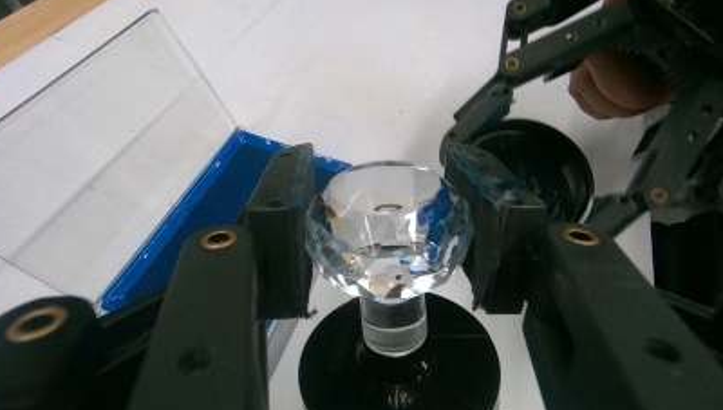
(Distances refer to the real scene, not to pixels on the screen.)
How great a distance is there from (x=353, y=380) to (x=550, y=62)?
5.41 inches

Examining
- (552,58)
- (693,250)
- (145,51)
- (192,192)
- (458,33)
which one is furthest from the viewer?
(458,33)

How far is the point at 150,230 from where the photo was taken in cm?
23.4

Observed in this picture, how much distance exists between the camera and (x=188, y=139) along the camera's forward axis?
0.908ft

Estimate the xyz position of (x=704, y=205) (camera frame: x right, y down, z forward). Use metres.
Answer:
(0.125, 0.000, 0.143)

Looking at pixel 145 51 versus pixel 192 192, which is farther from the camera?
pixel 192 192

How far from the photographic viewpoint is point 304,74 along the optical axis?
1.066 feet

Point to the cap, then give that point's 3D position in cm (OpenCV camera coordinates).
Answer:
(535, 167), at (6.8, -1.5, 15.3)

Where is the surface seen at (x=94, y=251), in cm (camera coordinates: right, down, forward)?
(-15.4, 2.7, 22.5)

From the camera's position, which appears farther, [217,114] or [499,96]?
[217,114]

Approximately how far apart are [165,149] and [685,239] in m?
0.412

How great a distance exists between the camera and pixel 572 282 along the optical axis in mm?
66

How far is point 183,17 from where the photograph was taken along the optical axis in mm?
368

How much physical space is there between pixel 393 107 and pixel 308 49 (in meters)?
0.102

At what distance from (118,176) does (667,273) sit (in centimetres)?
40.6

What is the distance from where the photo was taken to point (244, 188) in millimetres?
236

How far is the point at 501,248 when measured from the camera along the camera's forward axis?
3.22 inches

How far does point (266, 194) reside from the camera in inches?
3.34
